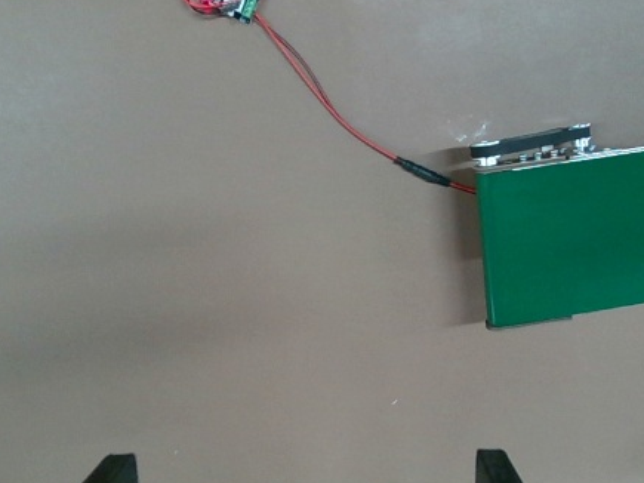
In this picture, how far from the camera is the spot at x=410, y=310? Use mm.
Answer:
609
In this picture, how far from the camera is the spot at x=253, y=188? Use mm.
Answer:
574
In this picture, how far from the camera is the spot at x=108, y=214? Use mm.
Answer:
577
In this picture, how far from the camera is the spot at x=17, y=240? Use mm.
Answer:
581
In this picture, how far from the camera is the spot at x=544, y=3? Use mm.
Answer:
538
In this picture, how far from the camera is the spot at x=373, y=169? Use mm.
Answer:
572
